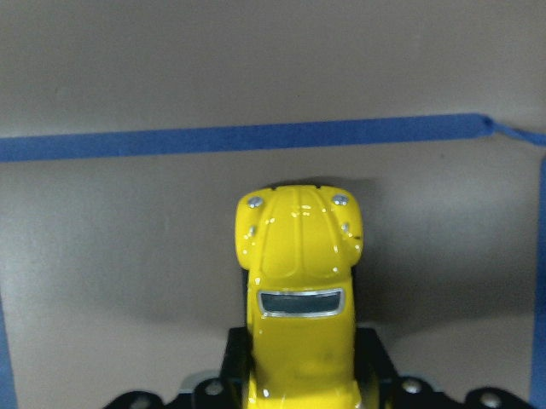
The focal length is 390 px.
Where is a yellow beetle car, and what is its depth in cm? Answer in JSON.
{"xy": [299, 232], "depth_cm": 14.2}
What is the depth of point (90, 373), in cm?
18.1
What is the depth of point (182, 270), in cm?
17.3
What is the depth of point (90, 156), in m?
0.166
